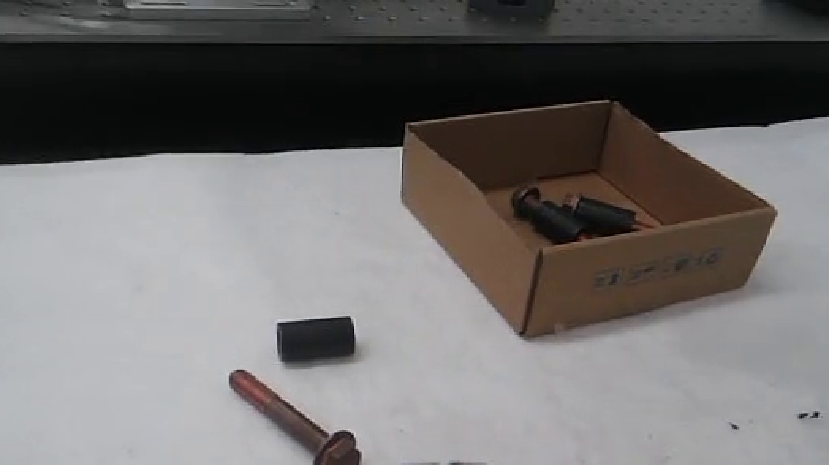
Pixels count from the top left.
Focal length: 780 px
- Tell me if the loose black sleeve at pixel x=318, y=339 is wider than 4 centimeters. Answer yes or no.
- No.
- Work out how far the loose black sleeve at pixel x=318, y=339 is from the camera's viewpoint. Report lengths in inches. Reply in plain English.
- The z-distance from the camera to the loose black sleeve at pixel x=318, y=339 is 13.5 inches.
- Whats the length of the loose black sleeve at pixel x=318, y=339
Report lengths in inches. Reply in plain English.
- In the real world, the longest dimension of the loose black sleeve at pixel x=318, y=339 is about 1.3 inches.
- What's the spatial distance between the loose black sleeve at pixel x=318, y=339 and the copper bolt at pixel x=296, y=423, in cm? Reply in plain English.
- The distance of the loose black sleeve at pixel x=318, y=339 from the copper bolt at pixel x=296, y=423 is about 5.1 centimeters.
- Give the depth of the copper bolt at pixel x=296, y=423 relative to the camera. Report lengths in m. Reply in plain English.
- The distance from the camera to the copper bolt at pixel x=296, y=423 is 0.303 meters.
